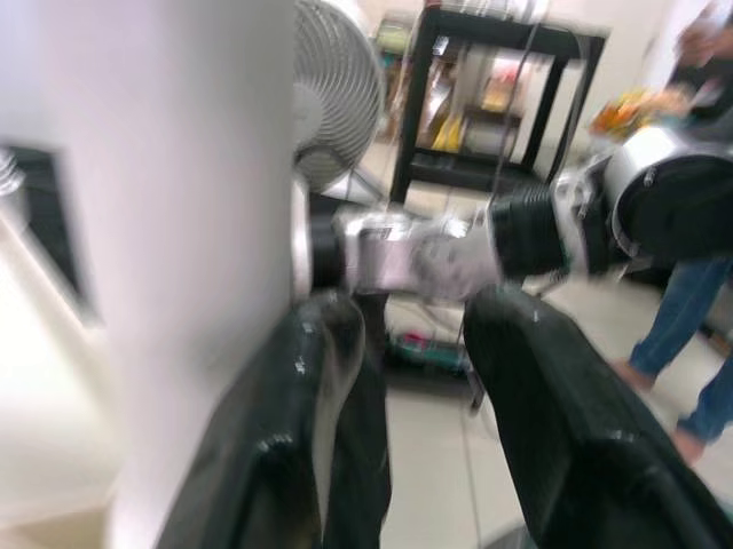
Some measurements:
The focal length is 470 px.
What's the distance to the leg at (150, 263) from the camera position? Answer in cm.
8.3
What's the distance to the surface at (131, 141) from the camera position? Answer in cm.
7.7
What's the distance to the surface at (455, 272) from the camera position? Answer in cm.
29.5
What's the distance to the surface at (136, 208) from the camera position? Answer in cm.
8.1
What's the distance to the surface at (675, 157) from the camera position? Answer in cm.
23.5
What's the distance to the surface at (155, 257) from the camera position? Answer in cm.
8.3
